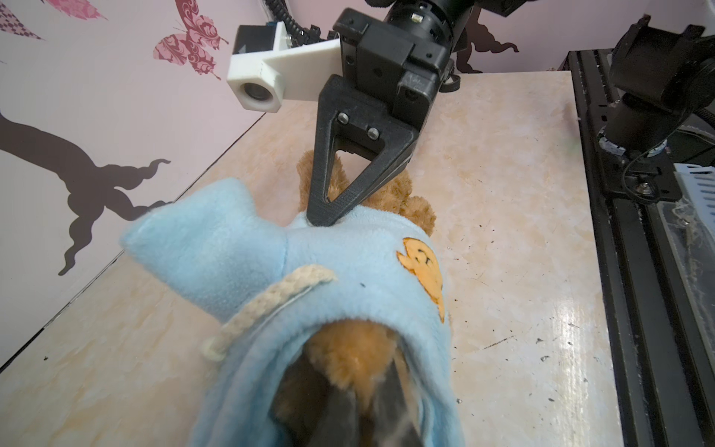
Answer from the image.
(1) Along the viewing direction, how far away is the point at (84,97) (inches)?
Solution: Roughly 16.8 inches from the viewpoint.
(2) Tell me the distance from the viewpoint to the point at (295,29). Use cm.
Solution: Approximately 19.3 centimeters.
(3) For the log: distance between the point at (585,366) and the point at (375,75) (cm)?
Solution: roughly 29.4 centimeters
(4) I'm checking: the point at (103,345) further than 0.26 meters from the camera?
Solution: yes
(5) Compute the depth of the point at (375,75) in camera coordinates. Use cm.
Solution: Close to 14.3 centimeters.
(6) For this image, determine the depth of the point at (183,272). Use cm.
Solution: About 8.2 centimeters from the camera.
